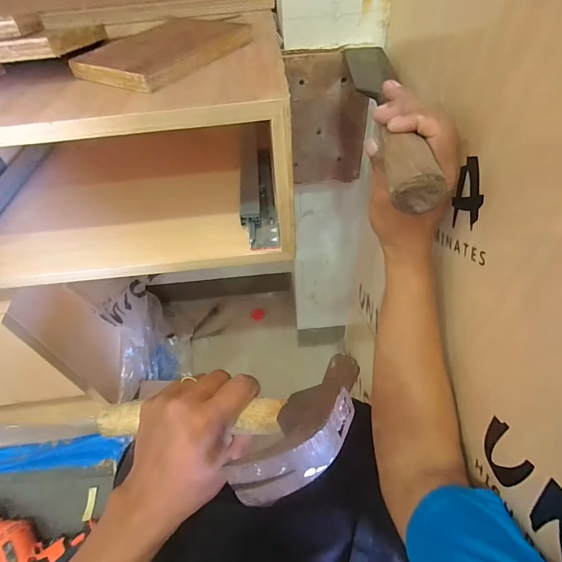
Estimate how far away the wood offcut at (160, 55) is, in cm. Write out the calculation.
Endpoints: (90, 81), (249, 25)
Real size ≈ 20.9 cm
Size in the image = √((249 - 90)² + (81 - 25)²) = 169 px
Focal length ≈ 340 px
Distance from the camera = focal length · real size / size in the image = 340 · 20.9 / 169 = 42.0 cm
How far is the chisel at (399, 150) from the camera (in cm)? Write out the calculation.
Endpoints: (370, 46), (425, 212)
Real size ≈ 18.1 cm
Size in the image = √((425 - 370)² + (212 - 46)²) = 175 px
Distance from the camera = focal length · real size / size in the image = 340 · 18.1 / 175 = 35.2 cm
